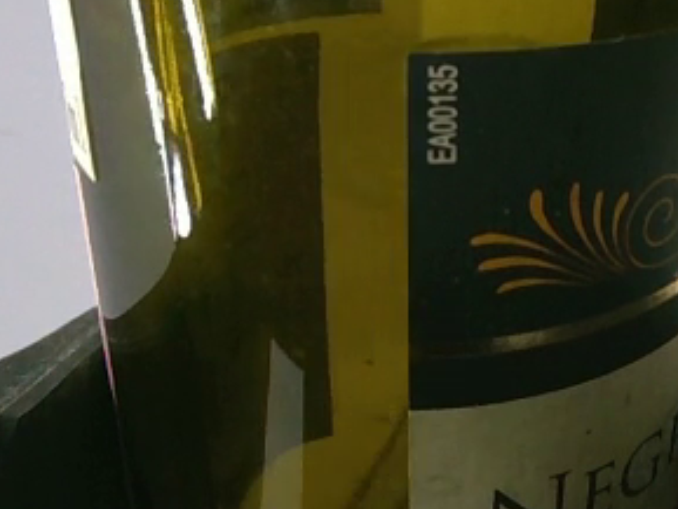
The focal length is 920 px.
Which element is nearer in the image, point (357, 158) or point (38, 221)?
point (357, 158)

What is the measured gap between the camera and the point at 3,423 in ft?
0.32

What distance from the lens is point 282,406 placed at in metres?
0.09

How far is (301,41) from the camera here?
0.237 ft

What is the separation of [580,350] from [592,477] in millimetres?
16

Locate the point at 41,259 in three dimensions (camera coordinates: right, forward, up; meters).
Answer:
(-0.207, 0.682, -0.002)

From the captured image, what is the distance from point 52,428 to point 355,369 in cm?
4.1

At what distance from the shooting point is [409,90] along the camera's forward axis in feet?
0.24

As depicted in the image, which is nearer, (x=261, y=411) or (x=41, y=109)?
(x=261, y=411)

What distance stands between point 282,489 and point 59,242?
62.5 cm

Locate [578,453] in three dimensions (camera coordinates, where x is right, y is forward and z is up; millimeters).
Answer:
(24, 90, -20)

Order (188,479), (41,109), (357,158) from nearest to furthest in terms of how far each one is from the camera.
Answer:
1. (357,158)
2. (188,479)
3. (41,109)

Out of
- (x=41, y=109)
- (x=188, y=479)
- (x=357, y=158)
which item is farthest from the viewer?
(x=41, y=109)

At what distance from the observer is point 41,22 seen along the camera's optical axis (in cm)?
68.1

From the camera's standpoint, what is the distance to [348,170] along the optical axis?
0.251 ft

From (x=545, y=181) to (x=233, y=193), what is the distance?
1.05 inches

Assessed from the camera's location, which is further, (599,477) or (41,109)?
(41,109)

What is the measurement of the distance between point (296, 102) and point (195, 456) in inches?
1.55

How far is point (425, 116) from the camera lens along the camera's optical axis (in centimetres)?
7.4

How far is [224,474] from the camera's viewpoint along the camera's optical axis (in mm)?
94

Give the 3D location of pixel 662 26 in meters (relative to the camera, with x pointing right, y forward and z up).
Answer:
(0.028, 0.075, 0.019)

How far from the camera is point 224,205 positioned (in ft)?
0.27
